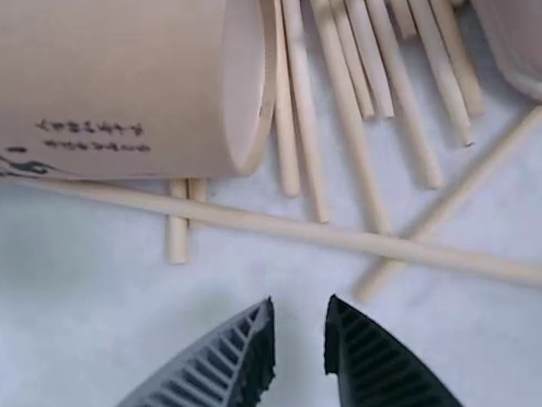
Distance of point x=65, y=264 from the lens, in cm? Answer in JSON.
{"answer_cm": 18.9}
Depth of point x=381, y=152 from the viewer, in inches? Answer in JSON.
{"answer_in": 7.1}
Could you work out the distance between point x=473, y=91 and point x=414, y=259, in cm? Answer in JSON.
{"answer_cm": 6.2}
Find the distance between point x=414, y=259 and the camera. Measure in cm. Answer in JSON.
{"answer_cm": 16.7}
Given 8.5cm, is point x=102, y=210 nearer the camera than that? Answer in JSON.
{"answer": false}
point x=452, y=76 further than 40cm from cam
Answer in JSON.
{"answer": false}
